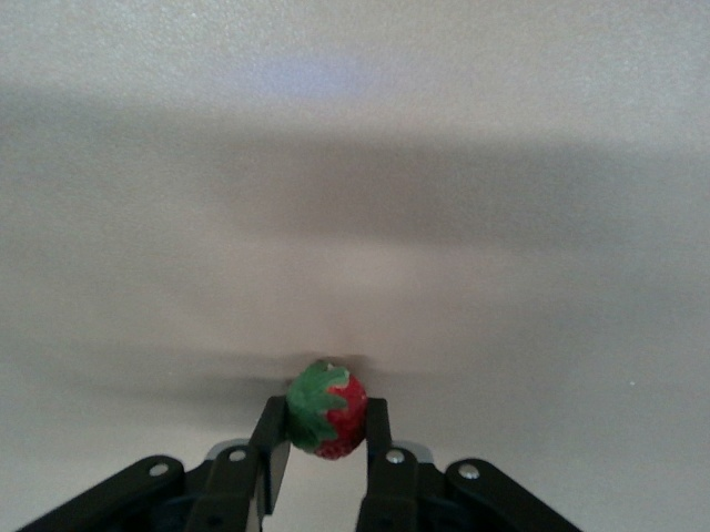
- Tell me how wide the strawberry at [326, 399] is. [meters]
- About 0.027 m
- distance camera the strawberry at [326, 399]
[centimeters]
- About 14.2 cm
